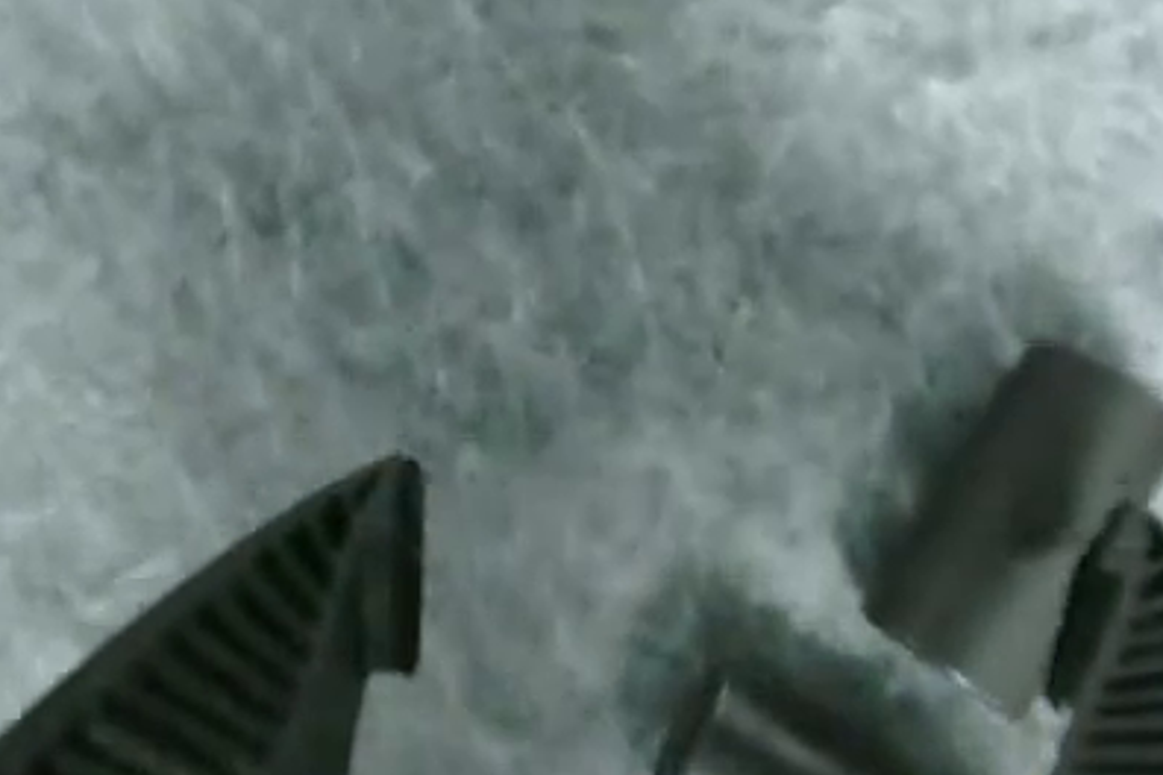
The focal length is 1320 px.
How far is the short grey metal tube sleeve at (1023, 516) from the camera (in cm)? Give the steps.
Real span ≈ 3.4 cm
Edges: (942, 664), (1109, 364)
Span in pixels = √((1109 − 942)² + (664 − 364)²) = 343 px
Distance from the camera = focal length × real span ÷ span in pixels = 1320 × 3.4 ÷ 343 = 13.1 cm
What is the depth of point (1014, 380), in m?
0.14
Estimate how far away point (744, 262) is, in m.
0.15
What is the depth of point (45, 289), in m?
0.15
